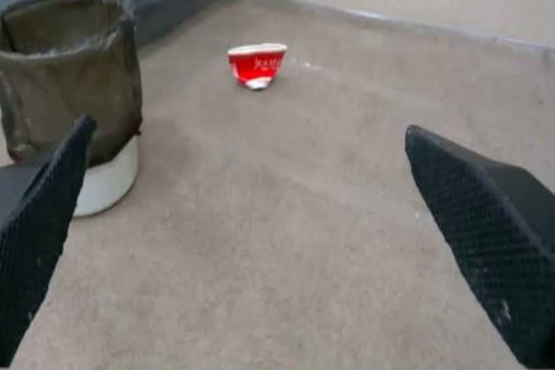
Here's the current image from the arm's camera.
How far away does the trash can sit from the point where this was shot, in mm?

The depth is 535 mm.

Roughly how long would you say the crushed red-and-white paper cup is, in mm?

I'd guess 136 mm.

